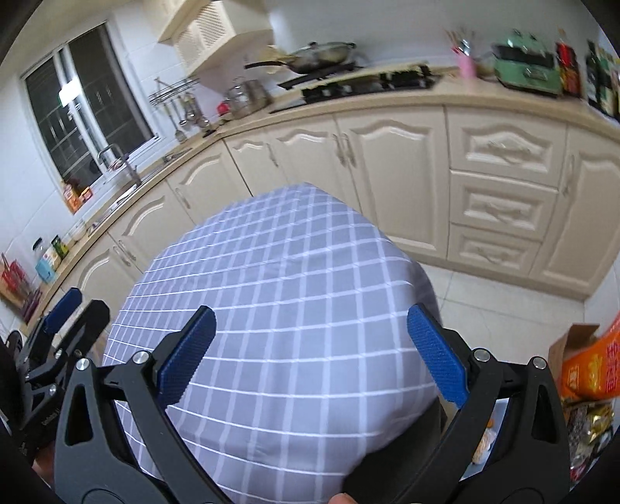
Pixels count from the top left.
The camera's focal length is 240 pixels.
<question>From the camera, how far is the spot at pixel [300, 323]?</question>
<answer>about 25 centimetres</answer>
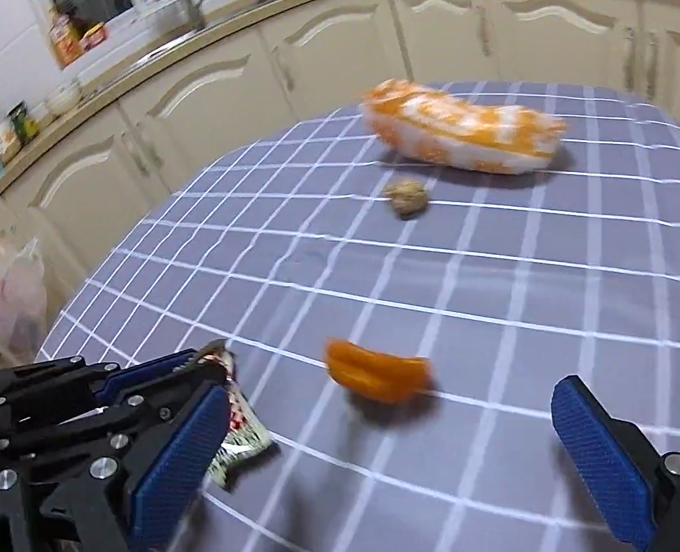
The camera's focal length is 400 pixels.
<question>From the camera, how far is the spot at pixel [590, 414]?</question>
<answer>about 8 centimetres</answer>
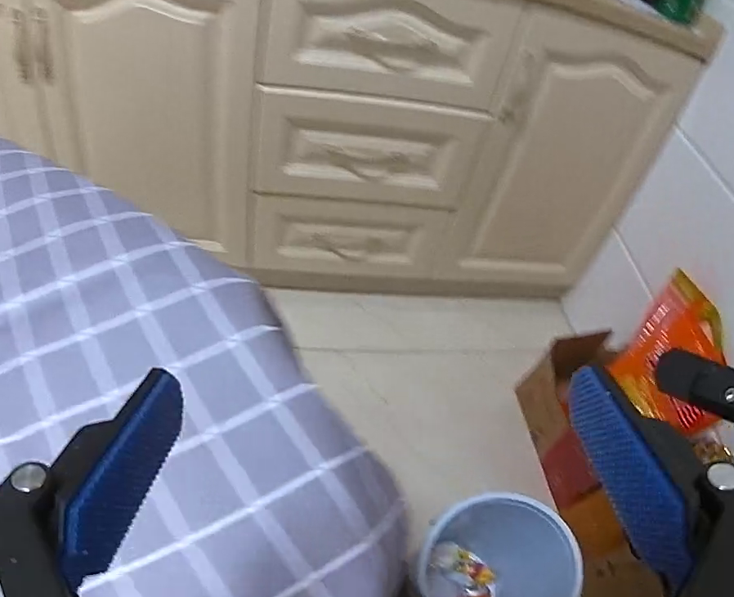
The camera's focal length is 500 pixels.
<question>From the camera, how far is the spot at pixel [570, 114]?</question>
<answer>about 83 centimetres</answer>
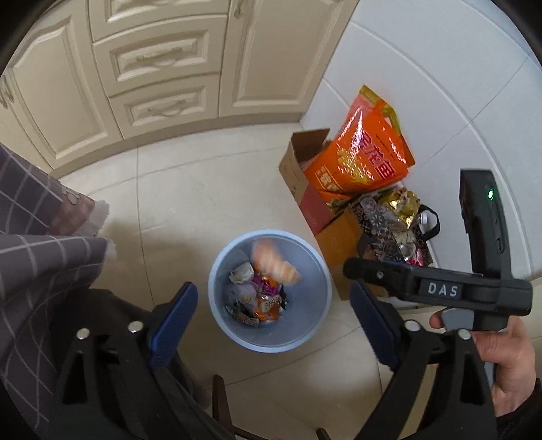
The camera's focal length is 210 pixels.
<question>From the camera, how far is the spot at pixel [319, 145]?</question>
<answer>about 76 centimetres</answer>
